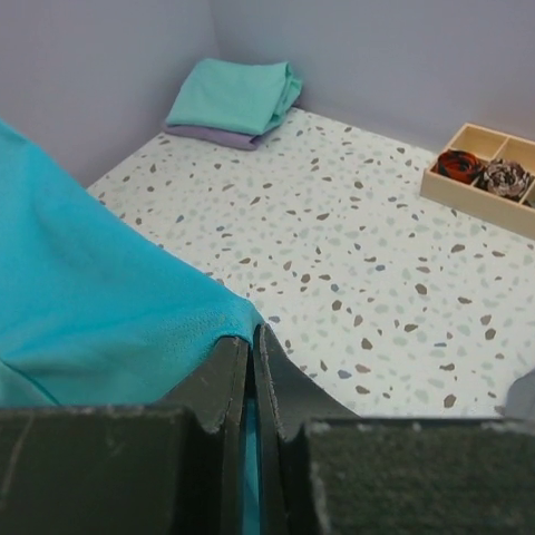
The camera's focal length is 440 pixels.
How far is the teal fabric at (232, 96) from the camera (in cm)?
99.8
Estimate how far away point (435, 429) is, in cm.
3.3
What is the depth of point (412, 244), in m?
0.715
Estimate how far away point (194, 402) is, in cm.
7.8
